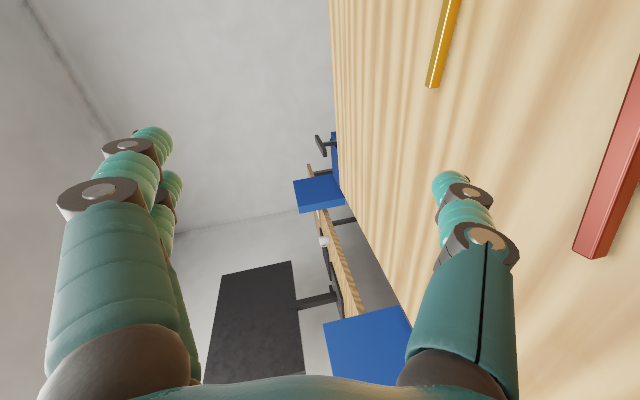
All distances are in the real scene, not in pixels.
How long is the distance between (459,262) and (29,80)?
3405mm

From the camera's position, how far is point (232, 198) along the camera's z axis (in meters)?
3.690

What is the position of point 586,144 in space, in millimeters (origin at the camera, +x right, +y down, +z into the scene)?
(174, -36, 159)

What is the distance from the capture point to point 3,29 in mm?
1963

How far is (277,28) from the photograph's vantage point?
2.674 metres

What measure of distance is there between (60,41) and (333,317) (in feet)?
12.576

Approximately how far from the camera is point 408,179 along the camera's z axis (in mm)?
410

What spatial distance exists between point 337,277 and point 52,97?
308.3 centimetres

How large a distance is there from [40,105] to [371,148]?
3112 millimetres

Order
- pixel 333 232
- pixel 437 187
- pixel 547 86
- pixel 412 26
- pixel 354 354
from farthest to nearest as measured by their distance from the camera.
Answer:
pixel 333 232
pixel 354 354
pixel 412 26
pixel 547 86
pixel 437 187

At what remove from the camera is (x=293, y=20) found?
104.82 inches

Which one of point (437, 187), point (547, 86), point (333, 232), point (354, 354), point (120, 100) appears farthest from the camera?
point (120, 100)

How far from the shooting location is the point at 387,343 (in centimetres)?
102.7

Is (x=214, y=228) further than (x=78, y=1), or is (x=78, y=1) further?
(x=214, y=228)

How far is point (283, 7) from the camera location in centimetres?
258.6

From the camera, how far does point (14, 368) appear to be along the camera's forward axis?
63.53 inches

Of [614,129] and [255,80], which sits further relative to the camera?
[255,80]

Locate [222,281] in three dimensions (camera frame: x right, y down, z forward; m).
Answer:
(-0.891, 0.744, 2.226)

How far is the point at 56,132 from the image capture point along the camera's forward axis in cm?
224.8

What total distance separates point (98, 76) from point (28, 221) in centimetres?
165.9

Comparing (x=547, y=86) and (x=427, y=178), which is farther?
(x=427, y=178)

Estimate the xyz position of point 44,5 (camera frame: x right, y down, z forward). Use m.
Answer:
(-2.542, -1.795, 2.249)

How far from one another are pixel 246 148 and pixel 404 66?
3.212m
